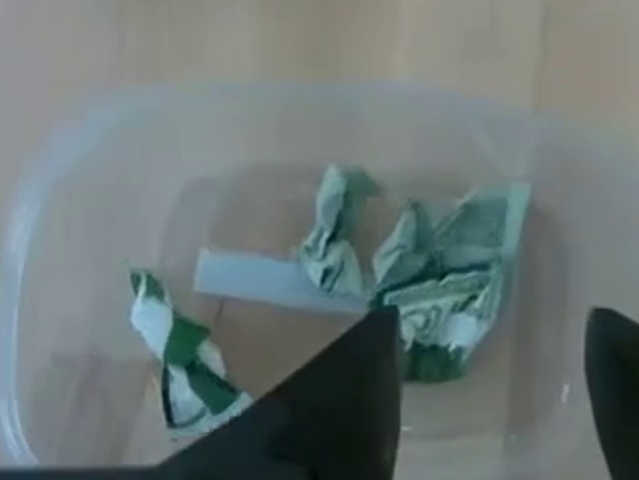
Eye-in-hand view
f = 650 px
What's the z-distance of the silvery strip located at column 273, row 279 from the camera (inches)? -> Estimated at 7.8 in.
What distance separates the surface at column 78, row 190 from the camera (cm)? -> The surface at column 78, row 190 sits about 20.7 cm away.
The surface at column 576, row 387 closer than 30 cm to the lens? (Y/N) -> Y.
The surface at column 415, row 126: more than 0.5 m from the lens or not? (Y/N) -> N.
